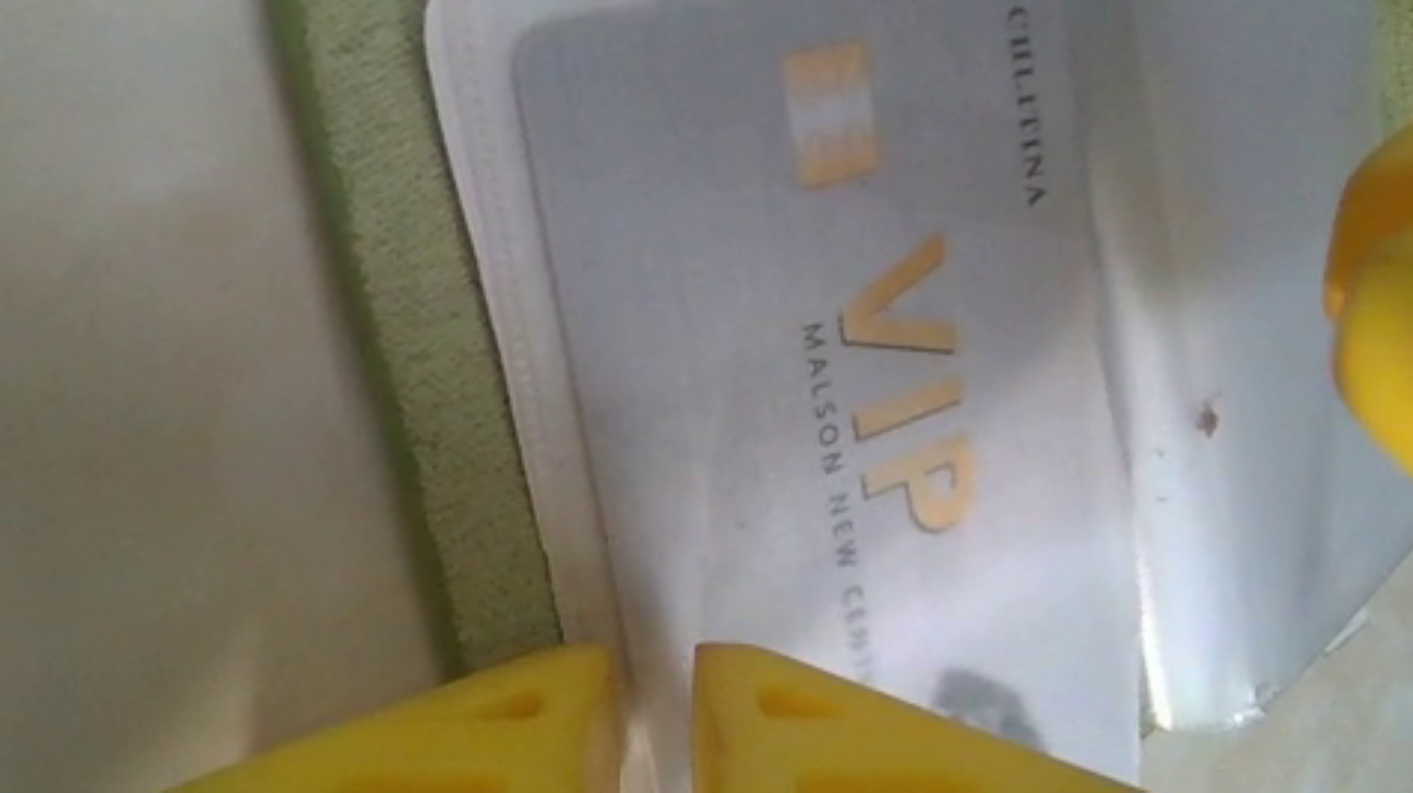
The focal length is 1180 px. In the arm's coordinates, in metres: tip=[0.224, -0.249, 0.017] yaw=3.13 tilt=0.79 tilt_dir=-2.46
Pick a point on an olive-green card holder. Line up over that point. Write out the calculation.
Olive-green card holder: pixel (377, 323)
Spot straight below the gripper: (639, 696)
Gap right in the picture ≈ -0.021 m
Gap up in the picture ≈ 0.031 m
Picture right, in the arm's axes = (cos(yaw), sin(yaw)) = (cos(3.13), sin(3.13)) = (-1.000, 0.012)
Picture up, in the arm's axes = (-sin(yaw), cos(yaw)) = (-0.012, -1.000)
Move = gap right × picture right + gap up × picture up = -0.021 × (-1.000, 0.012) + 0.031 × (-0.012, -1.000) = (0.021, -0.031) m
Target = tip + move = (0.224, -0.249) + (0.021, -0.031) = (0.245, -0.280) m
Distance to move = √(0.021² + (-0.031)²) = 0.037 m
Lined up before the move (within 0.02 m)? 0.037 ≥ 0.02, so no
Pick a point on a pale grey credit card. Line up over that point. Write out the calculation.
Pale grey credit card: pixel (898, 353)
Spot straight below the gripper: (639, 696)
Gap right in the picture ≈ 0.025 m
Gap up in the picture ≈ 0.027 m
Picture right, in the arm's axes = (cos(yaw), sin(yaw)) = (cos(3.13), sin(3.13)) = (-1.000, 0.012)
Picture up, in the arm's axes = (-sin(yaw), cos(yaw)) = (-0.012, -1.000)
Move = gap right × picture right + gap up × picture up = 0.025 × (-1.000, 0.012) + 0.027 × (-0.012, -1.000) = (-0.025, -0.027) m
Target = tip + move = (0.224, -0.249) + (-0.025, -0.027) = (0.199, -0.276) m
Distance to move = √((-0.025)² + (-0.027)²) = 0.037 m
Lined up before the move (within 0.02 m)? 0.037 ≥ 0.02, so no
